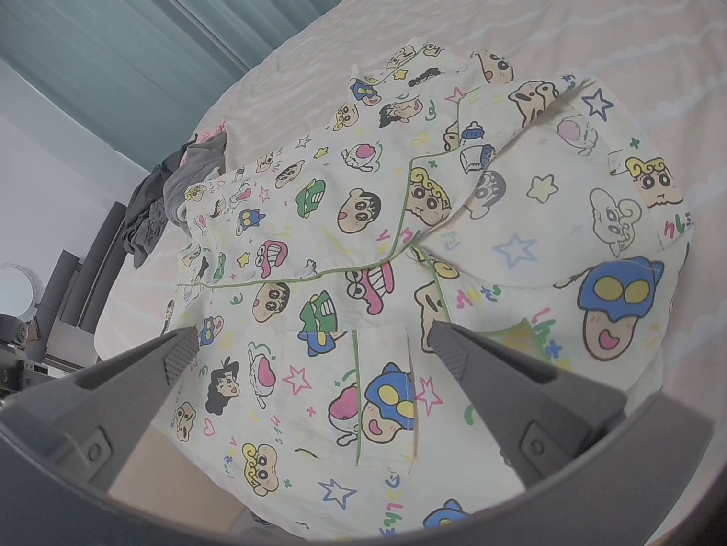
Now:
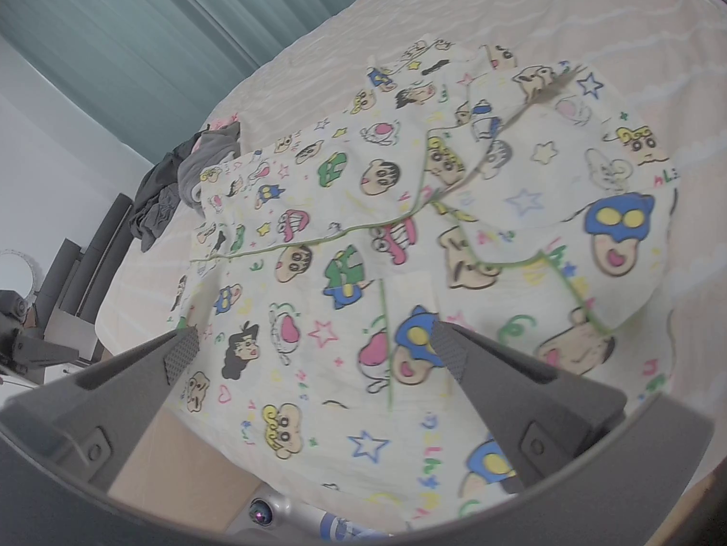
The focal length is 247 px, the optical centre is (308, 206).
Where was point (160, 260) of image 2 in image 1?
[151, 279]
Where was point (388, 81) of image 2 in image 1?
[372, 93]
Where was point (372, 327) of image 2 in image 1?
[344, 381]
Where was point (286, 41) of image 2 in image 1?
[275, 43]
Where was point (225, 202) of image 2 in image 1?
[209, 223]
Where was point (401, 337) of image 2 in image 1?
[371, 394]
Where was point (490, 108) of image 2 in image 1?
[481, 132]
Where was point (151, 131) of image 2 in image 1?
[144, 137]
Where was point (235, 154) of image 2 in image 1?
[220, 170]
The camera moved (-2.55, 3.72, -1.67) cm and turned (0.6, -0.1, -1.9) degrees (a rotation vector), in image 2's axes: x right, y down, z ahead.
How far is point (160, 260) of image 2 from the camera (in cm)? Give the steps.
Same point in image 1: (151, 279)
Lens distortion: too large to triangulate
Depth ≈ 55.7 cm
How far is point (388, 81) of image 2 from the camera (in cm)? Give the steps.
Same point in image 1: (372, 93)
Lens distortion: too large to triangulate
Depth ≈ 33.7 cm
